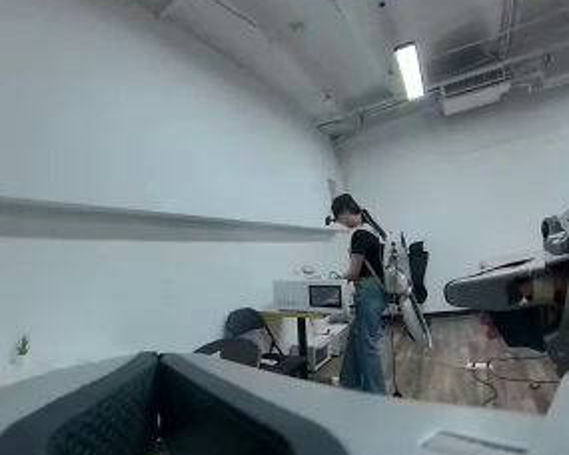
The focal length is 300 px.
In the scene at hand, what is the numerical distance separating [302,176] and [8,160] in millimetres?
3235

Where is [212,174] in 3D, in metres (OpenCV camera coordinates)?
(-0.507, -0.388, 2.149)

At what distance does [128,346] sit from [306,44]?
3.406 m

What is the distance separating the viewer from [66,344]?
1.142 m

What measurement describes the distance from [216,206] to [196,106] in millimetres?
789

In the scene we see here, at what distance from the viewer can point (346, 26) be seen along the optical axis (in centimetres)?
305.3

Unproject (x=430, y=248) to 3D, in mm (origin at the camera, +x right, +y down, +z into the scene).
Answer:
(2294, 332, 4975)

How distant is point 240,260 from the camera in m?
2.576

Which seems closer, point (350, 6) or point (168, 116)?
point (168, 116)

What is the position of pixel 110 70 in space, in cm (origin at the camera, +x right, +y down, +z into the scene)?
(-95.4, -94.8, 142.7)

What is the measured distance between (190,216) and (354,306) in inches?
54.76

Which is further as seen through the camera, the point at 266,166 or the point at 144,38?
the point at 266,166

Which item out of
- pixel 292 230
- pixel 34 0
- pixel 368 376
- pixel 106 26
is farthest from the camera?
pixel 292 230

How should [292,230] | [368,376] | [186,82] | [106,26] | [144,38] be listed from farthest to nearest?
[292,230] > [368,376] > [186,82] > [144,38] > [106,26]

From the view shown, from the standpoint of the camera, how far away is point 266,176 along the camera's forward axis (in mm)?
2930

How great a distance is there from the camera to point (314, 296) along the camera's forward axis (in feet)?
7.924

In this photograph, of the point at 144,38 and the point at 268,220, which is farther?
the point at 268,220

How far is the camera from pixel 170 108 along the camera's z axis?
1.854 meters

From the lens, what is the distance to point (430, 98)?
486.0 centimetres

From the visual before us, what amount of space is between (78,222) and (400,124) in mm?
5234

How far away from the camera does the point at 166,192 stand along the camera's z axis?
169.6 centimetres

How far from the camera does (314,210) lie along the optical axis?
394.8 centimetres

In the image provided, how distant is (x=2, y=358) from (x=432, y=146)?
227.89 inches
